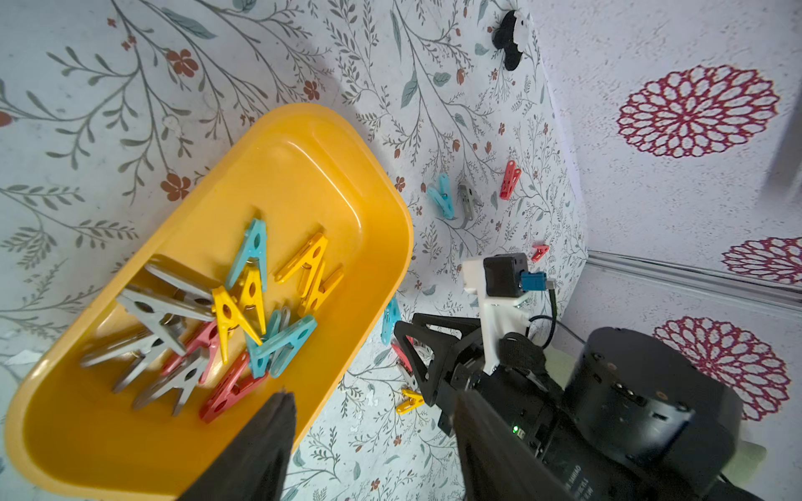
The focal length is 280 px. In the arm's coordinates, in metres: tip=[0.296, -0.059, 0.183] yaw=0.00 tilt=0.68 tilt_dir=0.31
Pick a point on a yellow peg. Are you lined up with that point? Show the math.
Yellow peg: pixel (307, 259)
Where the gripper would land if lowered straight down: (252, 270)
Error right in the image ≈ 0.045 m
Error up in the image ≈ -0.001 m
Image right, in the arm's axes = (cos(yaw), sin(yaw)) = (cos(0.00), sin(0.00)) = (1.000, 0.000)
Image up, in the arm's axes = (-sin(yaw), cos(yaw)) = (0.000, 1.000)
Move = error right × image right + error up × image up = 0.045 × (1.000, 0.000) + (-0.001) × (0.000, 1.000) = (0.045, -0.001) m
Target = tip + move = (0.296, -0.059) + (0.045, -0.001) = (0.341, -0.060) m
Length of the move = √(0.045² + (-0.001)²) = 0.045 m
Lined up (within 0.02 m)? 0.045 ≥ 0.02, so no
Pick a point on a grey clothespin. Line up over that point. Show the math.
Grey clothespin: pixel (182, 380)
Where the gripper would land if lowered straight down: (252, 270)
Error right in the image ≈ -0.056 m
Error up in the image ≈ -0.063 m
Image right, in the arm's axes = (cos(yaw), sin(yaw)) = (cos(0.00), sin(0.00)) = (1.000, 0.000)
Image up, in the arm's axes = (-sin(yaw), cos(yaw)) = (0.000, 1.000)
Move = error right × image right + error up × image up = -0.056 × (1.000, 0.000) + (-0.063) × (0.000, 1.000) = (-0.056, -0.063) m
Target = tip + move = (0.296, -0.059) + (-0.056, -0.063) = (0.240, -0.122) m
Length of the move = √((-0.056)² + (-0.063)²) = 0.084 m
Lined up already (within 0.02 m)? 0.084 ≥ 0.02, so no
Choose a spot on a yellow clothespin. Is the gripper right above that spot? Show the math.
Yellow clothespin: pixel (413, 402)
Where the gripper would land if lowered straight down: (252, 270)
Error right in the image ≈ 0.192 m
Error up in the image ≈ -0.237 m
Image right, in the arm's axes = (cos(yaw), sin(yaw)) = (cos(0.00), sin(0.00)) = (1.000, 0.000)
Image up, in the arm's axes = (-sin(yaw), cos(yaw)) = (0.000, 1.000)
Move = error right × image right + error up × image up = 0.192 × (1.000, 0.000) + (-0.237) × (0.000, 1.000) = (0.192, -0.237) m
Target = tip + move = (0.296, -0.059) + (0.192, -0.237) = (0.488, -0.296) m
Length of the move = √(0.192² + (-0.237)²) = 0.305 m
Lined up (within 0.02 m)? 0.305 ≥ 0.02, so no
